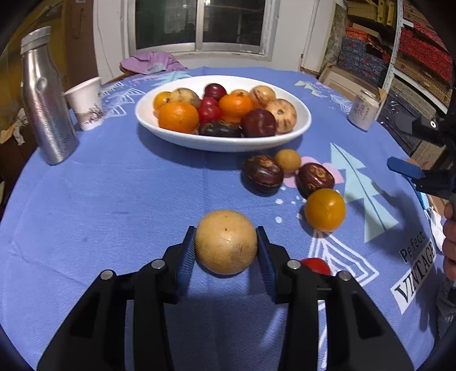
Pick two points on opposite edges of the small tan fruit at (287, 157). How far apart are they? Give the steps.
Actual span ≈ 2.6 cm
Edges: (282, 149), (296, 170)
Span in the image = sqrt((296 - 282)^2 + (170 - 149)^2) = 25 px
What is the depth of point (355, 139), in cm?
27.1
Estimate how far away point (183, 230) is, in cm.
13.3
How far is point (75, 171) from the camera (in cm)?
16.5
